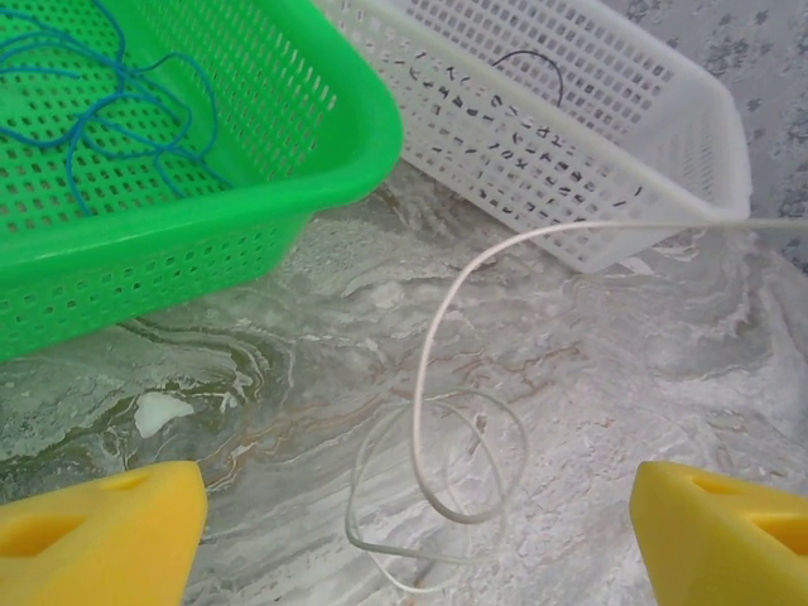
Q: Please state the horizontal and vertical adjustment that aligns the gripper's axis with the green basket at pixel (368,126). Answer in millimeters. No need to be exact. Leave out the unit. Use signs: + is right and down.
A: (-21, -49)
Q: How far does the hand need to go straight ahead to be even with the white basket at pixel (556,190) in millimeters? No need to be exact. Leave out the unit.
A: 243
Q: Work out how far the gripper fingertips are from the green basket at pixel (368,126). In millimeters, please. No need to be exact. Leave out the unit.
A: 164
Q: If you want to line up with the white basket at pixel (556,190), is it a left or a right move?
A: right
